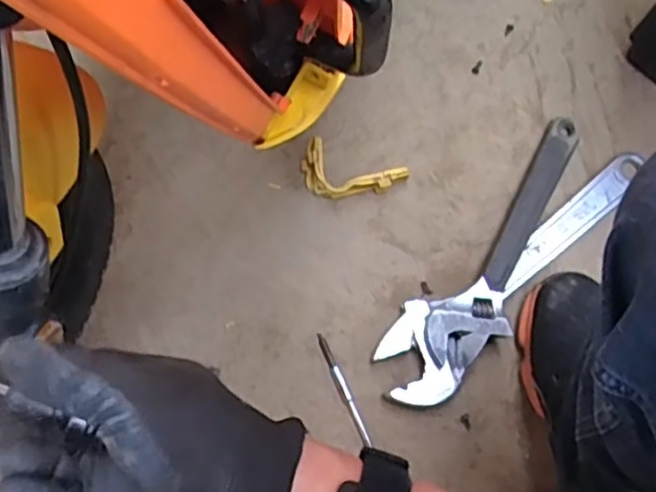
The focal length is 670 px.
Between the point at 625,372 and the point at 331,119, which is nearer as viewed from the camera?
the point at 625,372

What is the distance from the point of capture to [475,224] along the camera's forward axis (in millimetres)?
689

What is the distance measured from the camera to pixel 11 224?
0.921ft

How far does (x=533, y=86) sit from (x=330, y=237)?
11.10 inches

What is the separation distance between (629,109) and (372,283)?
0.342 metres

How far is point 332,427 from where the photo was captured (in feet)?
2.073

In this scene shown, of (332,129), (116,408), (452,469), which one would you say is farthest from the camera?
(332,129)

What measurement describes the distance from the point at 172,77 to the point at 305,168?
0.451 metres

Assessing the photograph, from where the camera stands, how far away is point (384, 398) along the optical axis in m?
0.638

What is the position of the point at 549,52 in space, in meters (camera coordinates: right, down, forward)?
(0.246, -0.214, 0.743)

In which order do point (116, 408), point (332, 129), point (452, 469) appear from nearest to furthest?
1. point (116, 408)
2. point (452, 469)
3. point (332, 129)

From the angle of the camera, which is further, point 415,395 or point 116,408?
point 415,395

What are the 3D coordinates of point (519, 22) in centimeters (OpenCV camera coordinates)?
(21.4, -25.0, 74.9)

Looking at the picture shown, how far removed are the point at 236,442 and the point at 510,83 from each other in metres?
0.583

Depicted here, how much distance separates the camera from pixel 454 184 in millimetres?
698

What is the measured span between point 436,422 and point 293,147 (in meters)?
0.308

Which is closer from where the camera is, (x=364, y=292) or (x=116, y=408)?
(x=116, y=408)

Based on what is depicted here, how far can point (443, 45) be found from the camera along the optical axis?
0.740m

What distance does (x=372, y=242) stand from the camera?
68.0cm

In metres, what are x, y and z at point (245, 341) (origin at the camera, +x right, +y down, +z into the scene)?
(-0.080, 0.092, 0.648)

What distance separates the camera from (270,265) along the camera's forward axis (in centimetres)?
66.7

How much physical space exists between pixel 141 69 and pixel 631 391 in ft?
0.733

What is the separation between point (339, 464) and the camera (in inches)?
10.46
